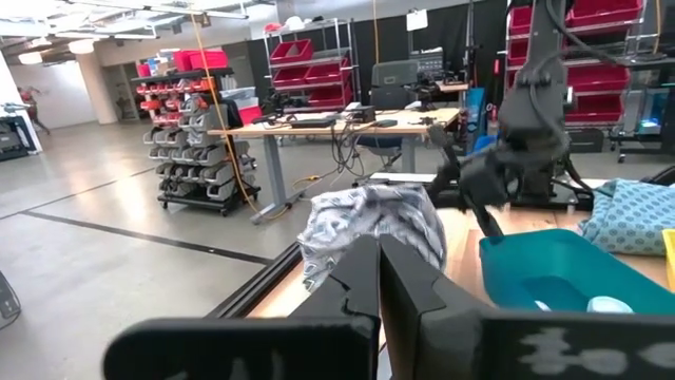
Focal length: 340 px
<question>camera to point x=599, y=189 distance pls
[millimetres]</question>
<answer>Around 586 mm</answer>
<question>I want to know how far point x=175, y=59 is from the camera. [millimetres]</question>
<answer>Around 2701 mm</answer>
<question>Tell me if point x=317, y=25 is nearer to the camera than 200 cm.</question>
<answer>No</answer>
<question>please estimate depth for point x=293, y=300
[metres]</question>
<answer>Around 0.475 m</answer>
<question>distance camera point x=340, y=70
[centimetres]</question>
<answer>Around 456.6 cm</answer>
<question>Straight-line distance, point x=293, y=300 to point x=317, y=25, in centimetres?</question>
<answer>Around 500.3 cm</answer>
